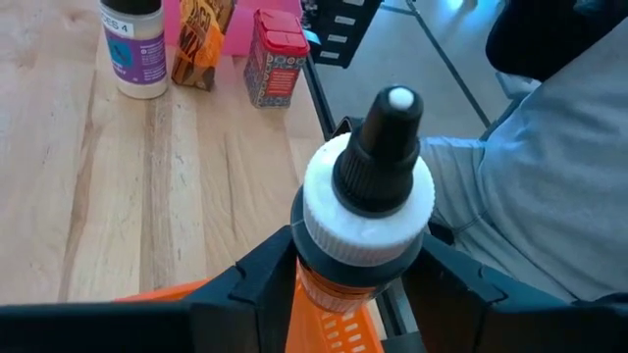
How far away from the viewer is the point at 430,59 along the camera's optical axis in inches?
88.19

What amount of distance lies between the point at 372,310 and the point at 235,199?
0.509 feet

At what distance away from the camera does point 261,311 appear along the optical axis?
62 millimetres

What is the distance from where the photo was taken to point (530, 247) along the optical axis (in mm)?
622

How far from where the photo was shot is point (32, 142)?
25.7cm

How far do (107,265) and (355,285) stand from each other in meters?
0.22

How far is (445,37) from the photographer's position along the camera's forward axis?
2.52 meters

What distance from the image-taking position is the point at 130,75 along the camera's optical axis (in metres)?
0.29

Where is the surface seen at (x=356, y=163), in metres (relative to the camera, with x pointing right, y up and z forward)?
(0.008, 0.003, 0.065)

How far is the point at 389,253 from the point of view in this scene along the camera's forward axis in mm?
73

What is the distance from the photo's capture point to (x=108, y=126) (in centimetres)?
28.8

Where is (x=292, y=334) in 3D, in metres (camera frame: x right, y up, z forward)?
(-0.018, -0.117, 0.238)

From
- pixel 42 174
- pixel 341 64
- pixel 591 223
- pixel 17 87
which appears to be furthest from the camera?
pixel 341 64

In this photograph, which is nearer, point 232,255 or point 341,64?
point 232,255

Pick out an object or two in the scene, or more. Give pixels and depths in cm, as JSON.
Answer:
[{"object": "white cap", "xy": [324, 235], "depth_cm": 7.4}, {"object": "small bottle", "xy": [364, 191], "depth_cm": 6.8}]

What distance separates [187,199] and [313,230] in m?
0.23

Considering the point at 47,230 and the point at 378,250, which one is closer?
the point at 378,250

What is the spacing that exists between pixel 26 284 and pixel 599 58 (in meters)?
0.78
